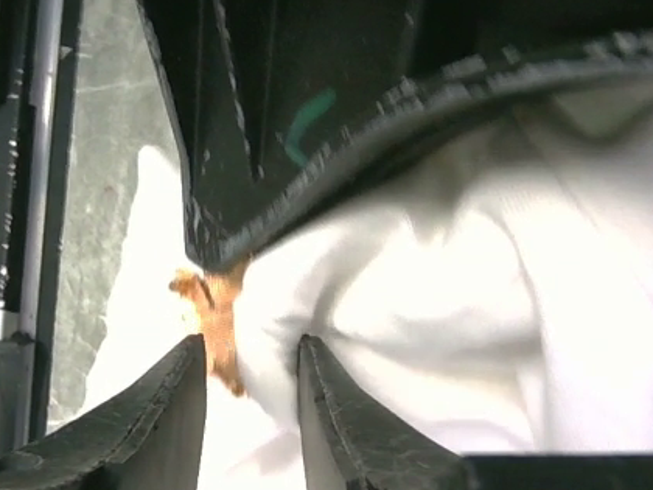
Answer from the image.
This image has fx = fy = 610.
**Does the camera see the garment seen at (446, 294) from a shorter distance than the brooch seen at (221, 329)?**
yes

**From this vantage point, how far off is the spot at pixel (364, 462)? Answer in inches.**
It's 2.9 inches away.

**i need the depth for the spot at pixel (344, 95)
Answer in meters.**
Roughly 0.105 meters from the viewpoint.

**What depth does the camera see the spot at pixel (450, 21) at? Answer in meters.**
That's 0.085 meters.

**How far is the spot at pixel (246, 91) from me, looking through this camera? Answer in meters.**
Looks like 0.117 meters.

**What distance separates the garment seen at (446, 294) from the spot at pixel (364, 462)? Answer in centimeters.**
The distance is about 4.6 centimeters.

